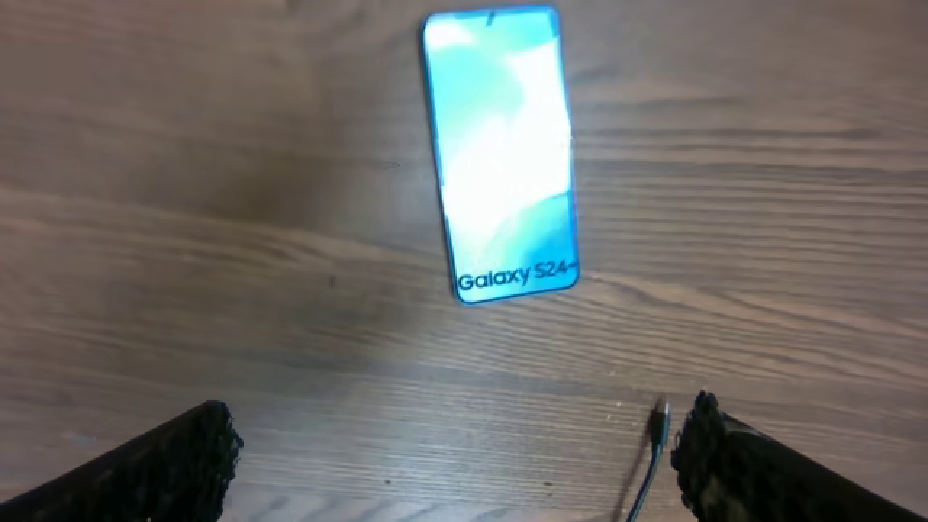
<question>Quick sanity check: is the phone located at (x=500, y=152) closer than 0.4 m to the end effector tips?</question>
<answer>yep</answer>
